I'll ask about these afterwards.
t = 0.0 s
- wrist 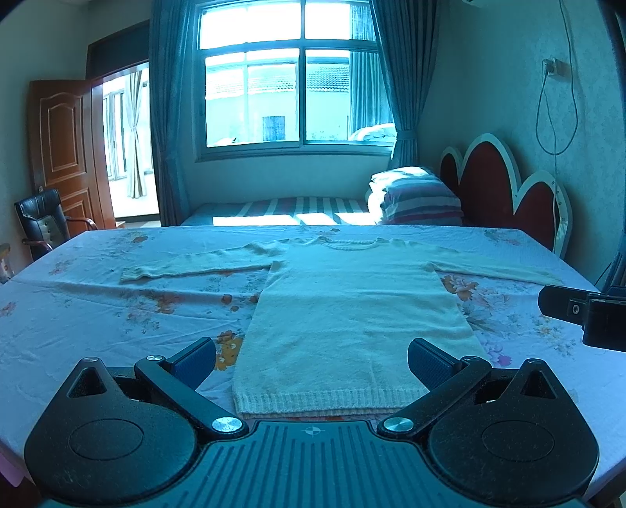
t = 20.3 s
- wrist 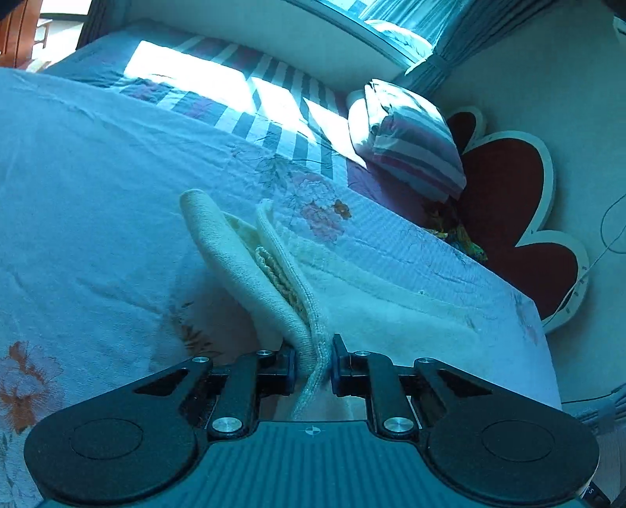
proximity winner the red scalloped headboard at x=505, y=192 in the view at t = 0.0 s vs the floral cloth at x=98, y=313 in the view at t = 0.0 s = floral cloth
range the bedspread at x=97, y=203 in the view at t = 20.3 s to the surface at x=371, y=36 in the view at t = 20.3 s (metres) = 1.70
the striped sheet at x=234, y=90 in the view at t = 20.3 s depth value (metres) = 0.89
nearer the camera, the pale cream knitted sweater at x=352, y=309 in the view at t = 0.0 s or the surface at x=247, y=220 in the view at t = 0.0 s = pale cream knitted sweater at x=352, y=309 in the view at t = 0.0 s
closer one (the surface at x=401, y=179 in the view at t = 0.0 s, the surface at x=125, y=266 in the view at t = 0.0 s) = surface at x=125, y=266 in the view at t = 0.0 s
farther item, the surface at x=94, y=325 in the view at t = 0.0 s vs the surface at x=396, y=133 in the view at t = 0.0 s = surface at x=396, y=133 in the view at t = 0.0 s
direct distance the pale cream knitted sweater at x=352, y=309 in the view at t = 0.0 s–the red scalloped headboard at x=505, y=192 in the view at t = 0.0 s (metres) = 1.32
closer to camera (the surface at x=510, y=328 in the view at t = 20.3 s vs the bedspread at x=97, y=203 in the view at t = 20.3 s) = bedspread at x=97, y=203 in the view at t = 20.3 s
